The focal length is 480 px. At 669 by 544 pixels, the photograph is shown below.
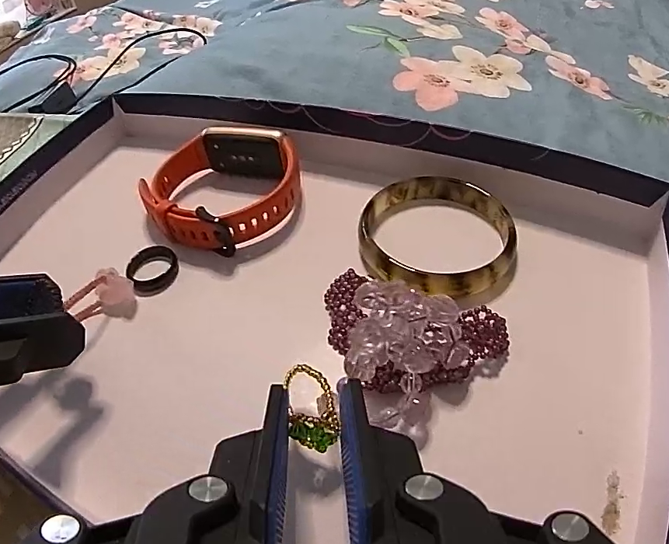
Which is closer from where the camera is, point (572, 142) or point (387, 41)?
point (572, 142)

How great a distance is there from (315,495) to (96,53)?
851 mm

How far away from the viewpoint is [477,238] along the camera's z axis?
185 mm

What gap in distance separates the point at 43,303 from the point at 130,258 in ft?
0.18

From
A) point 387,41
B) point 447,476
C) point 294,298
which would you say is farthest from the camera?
point 387,41

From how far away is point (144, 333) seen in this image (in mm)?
166

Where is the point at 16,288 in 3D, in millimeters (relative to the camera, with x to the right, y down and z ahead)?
(-108, 5, 136)

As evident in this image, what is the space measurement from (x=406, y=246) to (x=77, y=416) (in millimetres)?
138

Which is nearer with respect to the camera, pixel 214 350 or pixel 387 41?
pixel 214 350

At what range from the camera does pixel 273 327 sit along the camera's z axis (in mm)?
164

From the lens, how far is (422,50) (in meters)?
0.45

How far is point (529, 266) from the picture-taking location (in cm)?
17.5

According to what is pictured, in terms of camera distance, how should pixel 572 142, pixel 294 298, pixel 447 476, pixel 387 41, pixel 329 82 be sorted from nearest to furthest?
pixel 447 476
pixel 294 298
pixel 572 142
pixel 329 82
pixel 387 41

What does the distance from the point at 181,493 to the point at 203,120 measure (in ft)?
0.68

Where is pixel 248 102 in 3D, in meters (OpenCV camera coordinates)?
(-0.042, -0.084, 0.223)

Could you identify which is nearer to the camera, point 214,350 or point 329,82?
point 214,350

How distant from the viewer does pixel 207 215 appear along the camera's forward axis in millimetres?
177

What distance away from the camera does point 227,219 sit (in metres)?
0.18

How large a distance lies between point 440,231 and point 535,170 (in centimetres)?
4.9

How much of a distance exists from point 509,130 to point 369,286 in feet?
0.93

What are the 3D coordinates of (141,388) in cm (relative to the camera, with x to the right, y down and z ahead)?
(-6.6, 4.0, 15.0)

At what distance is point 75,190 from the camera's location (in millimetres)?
238

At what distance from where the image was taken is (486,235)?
18.6cm
